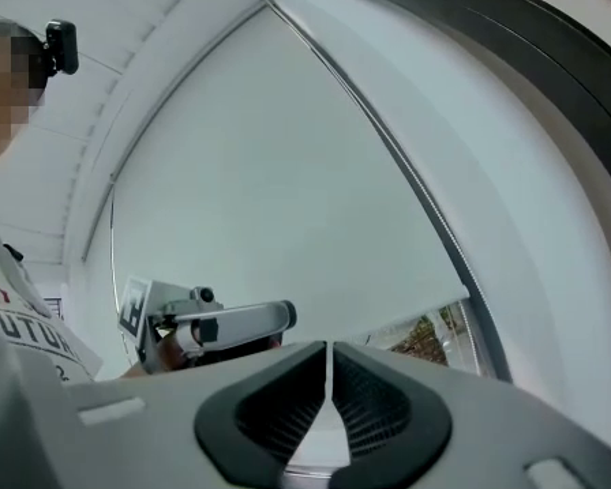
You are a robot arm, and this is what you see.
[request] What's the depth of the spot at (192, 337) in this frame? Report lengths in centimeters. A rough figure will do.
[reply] 16 centimeters.
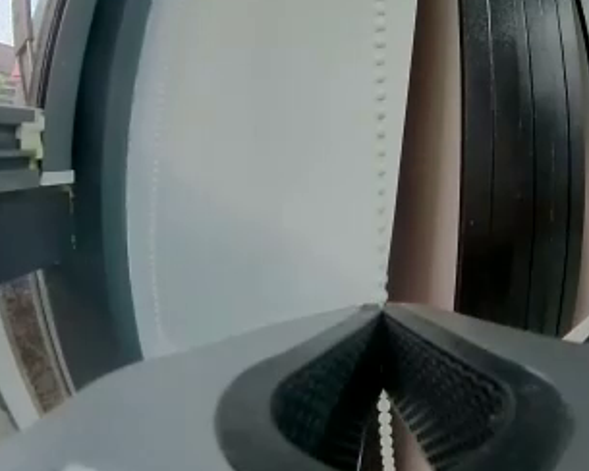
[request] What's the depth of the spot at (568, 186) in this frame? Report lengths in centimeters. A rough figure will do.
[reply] 31 centimeters.
